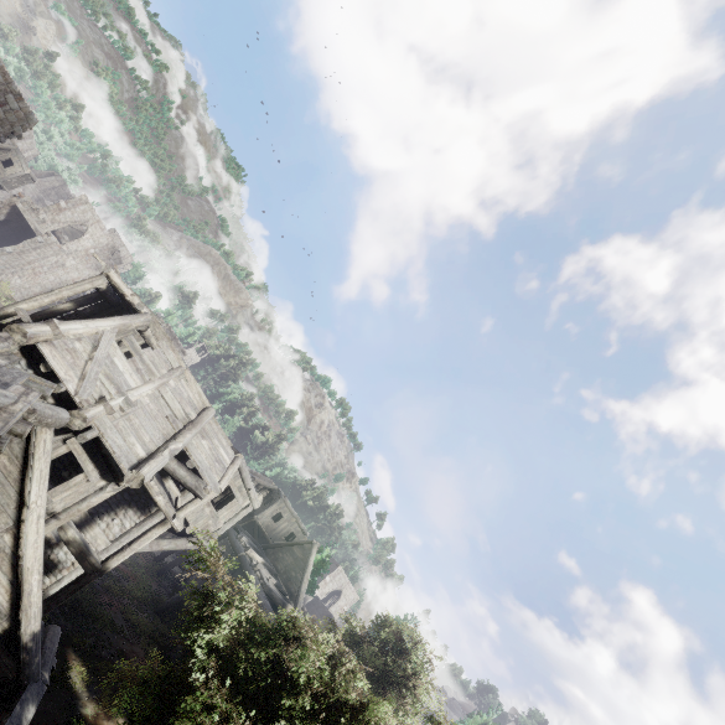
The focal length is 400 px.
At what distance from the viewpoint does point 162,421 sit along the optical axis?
44.3ft

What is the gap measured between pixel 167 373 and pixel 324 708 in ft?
39.6

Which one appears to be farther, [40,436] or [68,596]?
[68,596]

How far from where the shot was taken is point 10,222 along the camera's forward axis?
119 ft

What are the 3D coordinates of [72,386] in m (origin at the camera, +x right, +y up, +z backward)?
(-7.95, -0.66, -10.55)

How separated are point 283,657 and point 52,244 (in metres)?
44.2

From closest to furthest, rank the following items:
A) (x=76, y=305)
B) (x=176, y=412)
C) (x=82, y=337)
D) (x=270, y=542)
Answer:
(x=82, y=337), (x=176, y=412), (x=76, y=305), (x=270, y=542)

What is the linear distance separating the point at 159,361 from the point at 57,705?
453 inches

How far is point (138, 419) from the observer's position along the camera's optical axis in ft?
40.7

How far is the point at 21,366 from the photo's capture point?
10.4 meters

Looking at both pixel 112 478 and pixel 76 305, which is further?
pixel 76 305

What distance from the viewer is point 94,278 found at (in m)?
15.5

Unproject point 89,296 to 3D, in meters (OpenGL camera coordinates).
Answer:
(-12.09, 2.84, -17.21)

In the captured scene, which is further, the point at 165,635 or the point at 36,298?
the point at 165,635

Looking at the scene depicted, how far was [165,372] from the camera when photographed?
1513 centimetres

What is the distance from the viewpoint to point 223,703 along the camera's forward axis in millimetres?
6876

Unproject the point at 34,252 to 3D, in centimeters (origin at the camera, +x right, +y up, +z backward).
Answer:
(-3096, 1023, -3666)

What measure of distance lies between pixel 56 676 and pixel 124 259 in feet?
239

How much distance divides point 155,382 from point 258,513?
79.6 ft

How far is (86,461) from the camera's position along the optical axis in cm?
1091

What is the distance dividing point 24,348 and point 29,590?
6277 mm

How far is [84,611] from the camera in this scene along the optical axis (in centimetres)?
1609

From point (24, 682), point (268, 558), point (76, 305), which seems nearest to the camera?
point (24, 682)
